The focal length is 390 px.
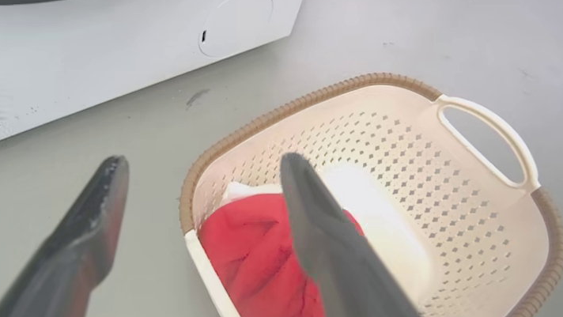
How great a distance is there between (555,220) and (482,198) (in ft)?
0.246

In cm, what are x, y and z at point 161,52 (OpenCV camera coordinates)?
(-15.7, -14.0, 48.7)

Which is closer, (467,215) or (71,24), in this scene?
(71,24)

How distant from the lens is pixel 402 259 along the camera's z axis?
0.493 m

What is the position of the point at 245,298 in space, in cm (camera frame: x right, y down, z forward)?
(-3.6, 13.7, 38.3)

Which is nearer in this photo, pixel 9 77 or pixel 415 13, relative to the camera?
pixel 9 77

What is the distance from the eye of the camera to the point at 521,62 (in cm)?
71.4

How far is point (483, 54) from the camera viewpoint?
2.354ft

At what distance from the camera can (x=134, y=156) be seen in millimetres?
496

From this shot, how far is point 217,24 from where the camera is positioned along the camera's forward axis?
0.506m

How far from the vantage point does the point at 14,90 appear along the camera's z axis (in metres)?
0.394

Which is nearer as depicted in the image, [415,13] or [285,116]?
[285,116]

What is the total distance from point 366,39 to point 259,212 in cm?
42.7

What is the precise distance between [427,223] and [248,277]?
241 millimetres

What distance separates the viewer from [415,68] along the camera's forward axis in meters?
0.673

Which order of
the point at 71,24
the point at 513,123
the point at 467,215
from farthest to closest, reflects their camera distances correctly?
the point at 513,123
the point at 467,215
the point at 71,24

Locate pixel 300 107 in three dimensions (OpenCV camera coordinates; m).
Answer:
(0.017, -0.050, 0.386)

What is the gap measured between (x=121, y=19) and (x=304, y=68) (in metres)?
0.313

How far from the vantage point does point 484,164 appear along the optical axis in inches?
16.95

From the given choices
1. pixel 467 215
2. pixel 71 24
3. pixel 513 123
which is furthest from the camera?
pixel 513 123

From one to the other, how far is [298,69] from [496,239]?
35.3 centimetres

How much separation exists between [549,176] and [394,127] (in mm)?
263

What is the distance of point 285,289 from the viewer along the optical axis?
1.235 ft
